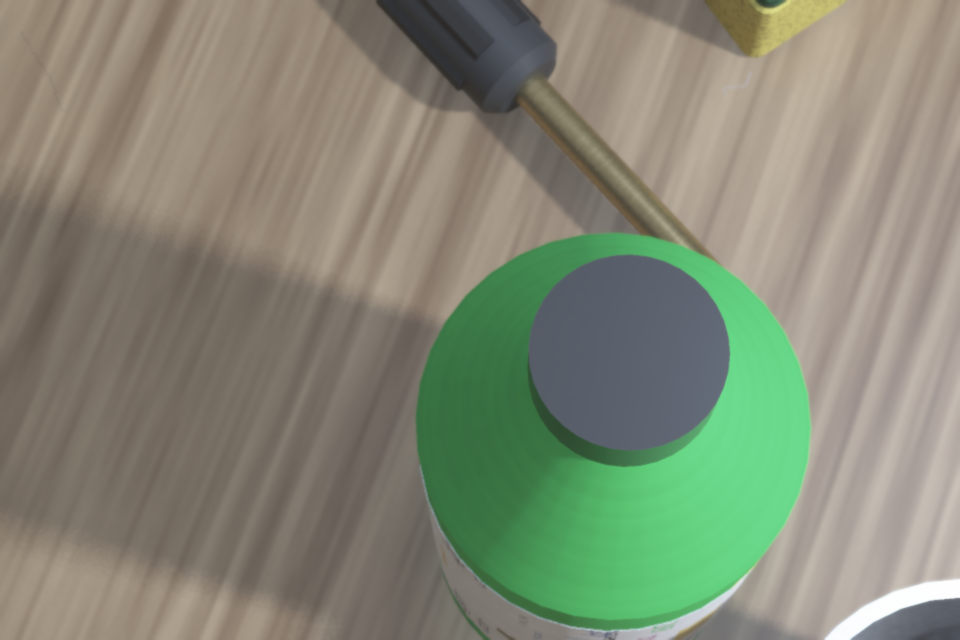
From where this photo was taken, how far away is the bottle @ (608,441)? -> 31.7 centimeters
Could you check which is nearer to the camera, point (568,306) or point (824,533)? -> point (568,306)
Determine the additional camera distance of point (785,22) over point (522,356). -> 15.0 centimeters
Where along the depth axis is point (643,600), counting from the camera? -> 35.8 centimeters
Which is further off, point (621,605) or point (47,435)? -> point (47,435)
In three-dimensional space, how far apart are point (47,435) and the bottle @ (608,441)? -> 20.8 centimeters
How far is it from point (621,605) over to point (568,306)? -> 6.2 centimeters
